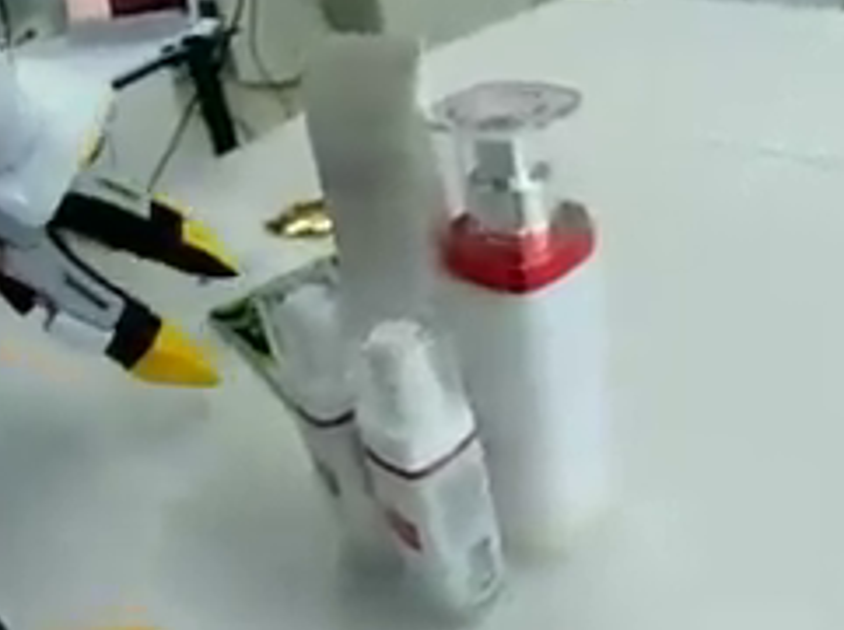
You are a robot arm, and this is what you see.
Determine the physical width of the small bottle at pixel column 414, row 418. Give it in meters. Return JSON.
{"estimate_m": 0.034}

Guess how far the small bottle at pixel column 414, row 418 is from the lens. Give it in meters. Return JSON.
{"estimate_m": 0.199}

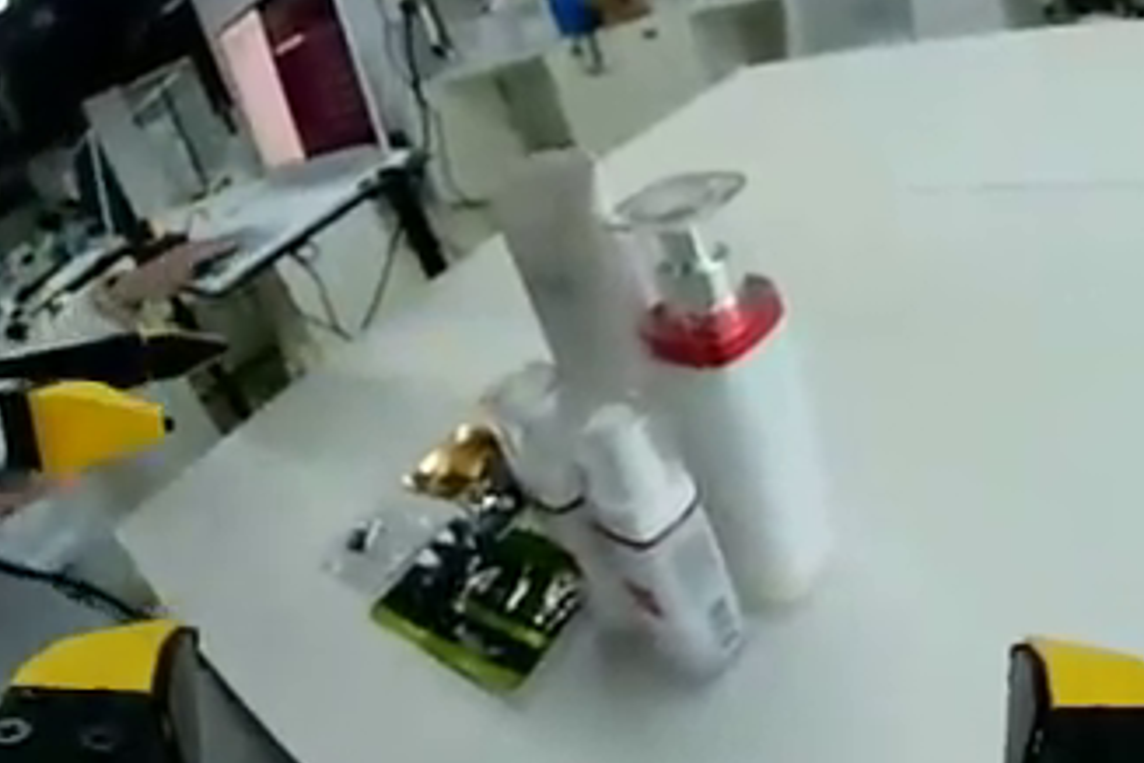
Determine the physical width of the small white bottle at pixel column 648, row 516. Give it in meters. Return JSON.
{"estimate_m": 0.030}

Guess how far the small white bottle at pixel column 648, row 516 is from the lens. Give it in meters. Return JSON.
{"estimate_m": 0.214}

